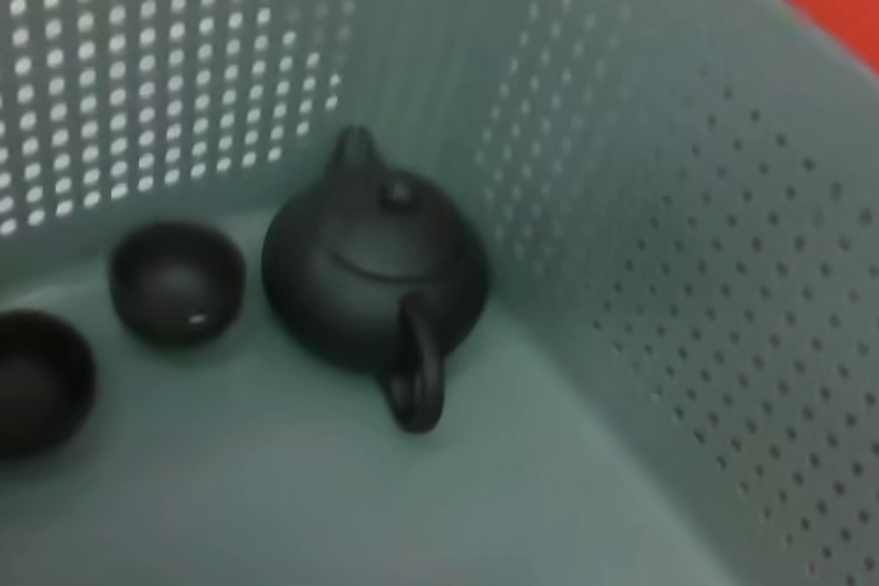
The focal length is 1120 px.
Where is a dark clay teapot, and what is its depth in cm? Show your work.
Position in the image: (375, 266)
Edges: (289, 201), (461, 340)
Size in the image = sqrt((461 - 289)^2 + (340 - 201)^2) = 221 px
True size: about 8.0 cm
Depth = focal length * true size / size in the image = 1120 * 8.0 / 221 = 40.5 cm
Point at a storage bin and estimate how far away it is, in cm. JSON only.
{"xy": [659, 516], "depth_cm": 39.4}
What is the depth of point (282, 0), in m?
0.375
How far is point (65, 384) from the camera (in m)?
0.381
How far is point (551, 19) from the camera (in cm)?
37.2
